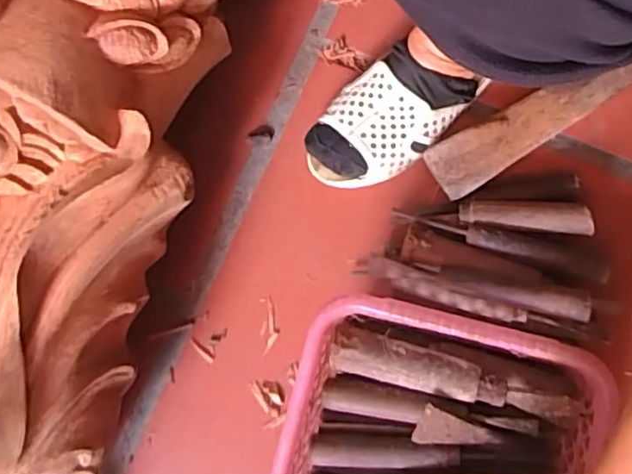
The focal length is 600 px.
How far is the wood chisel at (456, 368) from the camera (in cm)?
46.4
